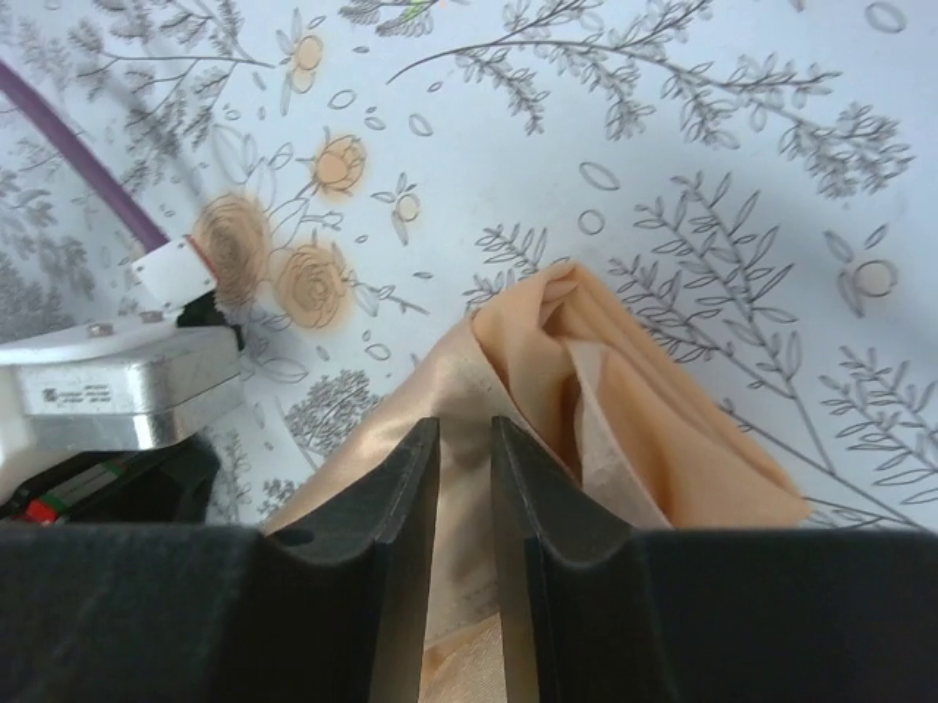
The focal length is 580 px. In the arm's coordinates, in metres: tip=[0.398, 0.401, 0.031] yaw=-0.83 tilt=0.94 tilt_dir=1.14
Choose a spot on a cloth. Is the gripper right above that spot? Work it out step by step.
Cloth: at (551, 358)
Spot straight below the gripper: (474, 428)
Gap right in the picture ≈ 0.027 m
Gap up in the picture ≈ 0.020 m
Picture right, in the arm's axes = (cos(yaw), sin(yaw)) = (cos(-0.83), sin(-0.83)) = (0.675, -0.738)
Picture up, in the arm's axes = (-sin(yaw), cos(yaw)) = (0.738, 0.675)
Move = gap right · picture right + gap up · picture up = 0.027 · (0.675, -0.738) + 0.020 · (0.738, 0.675) = (0.033, -0.006) m
Target = tip + move = (0.398, 0.401) + (0.033, -0.006) = (0.431, 0.395) m
Distance to move = √(0.033² + (-0.006)²) = 0.034 m
Lined up (within 0.02 m)? 0.034 ≥ 0.02, so no
